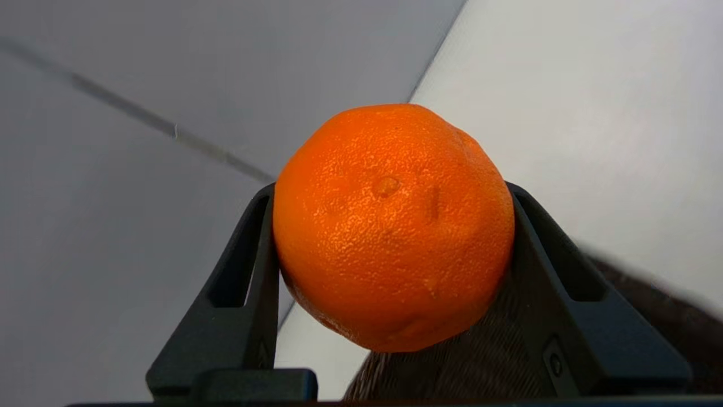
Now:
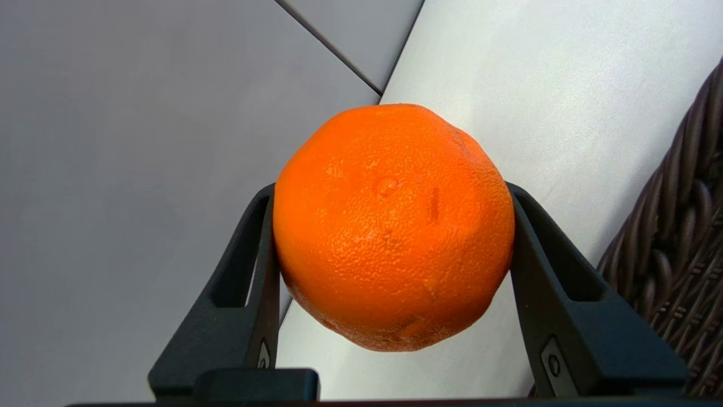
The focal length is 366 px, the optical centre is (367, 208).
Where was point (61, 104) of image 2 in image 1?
[180, 243]
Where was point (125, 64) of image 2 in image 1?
[206, 224]
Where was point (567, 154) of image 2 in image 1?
hidden
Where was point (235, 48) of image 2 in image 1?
hidden
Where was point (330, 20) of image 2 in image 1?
hidden
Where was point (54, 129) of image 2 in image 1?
[175, 252]
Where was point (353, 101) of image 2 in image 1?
hidden
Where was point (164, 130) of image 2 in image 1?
[216, 250]
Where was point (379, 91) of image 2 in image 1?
hidden
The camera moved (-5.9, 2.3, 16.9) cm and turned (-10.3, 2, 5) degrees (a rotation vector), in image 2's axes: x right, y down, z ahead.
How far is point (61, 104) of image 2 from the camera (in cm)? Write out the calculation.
Same point in image 1: (180, 243)
Lens distortion: small
With the camera's turn undone = (180, 243) rotated by (10.3, -2, -5) degrees = (166, 194)
Disparity in x = 166 − 61 = 105 px
Pixels from centre = 166 − 367 = -201 px
Depth = (focal length × move right − pixels from centre × move ahead) ÷ disparity = (366 × (-5.9) − (-201) × 16.9) ÷ 105 = (-2159.4 − (-3396.9)) ÷ 105 = 1237.5 ÷ 105 = 11.8 cm
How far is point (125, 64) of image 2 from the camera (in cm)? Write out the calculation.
Same point in image 1: (206, 224)
Lens distortion: small
With the camera's turn undone = (206, 224) rotated by (10.3, -2, -5) degrees = (189, 173)
Disparity in y = 173 − 64 = 109 px
Pixels from centre = 173 − 208 = -35 px
Depth = (focal length × move down − pixels from centre × move ahead) ÷ disparity = (366 × 2.3 − (-35) × 16.9) ÷ 109 = (841.8 − (-591.5)) ÷ 109 = 1433.3 ÷ 109 = 13.1 cm
